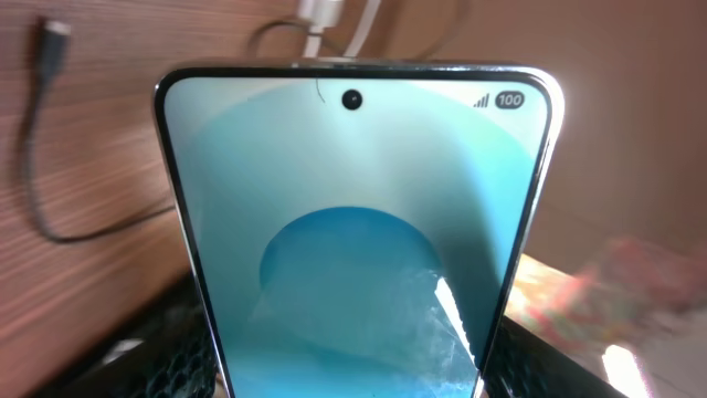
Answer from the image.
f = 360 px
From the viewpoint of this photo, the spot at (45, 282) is 27.7 cm away.
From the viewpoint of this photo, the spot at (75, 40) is 21.2 cm away.
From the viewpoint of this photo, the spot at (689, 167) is 68.1 cm away.
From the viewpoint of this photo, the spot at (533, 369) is 7.0 cm away.
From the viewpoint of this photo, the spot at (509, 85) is 6.1 cm away.
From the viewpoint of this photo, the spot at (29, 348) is 29.4 cm away.
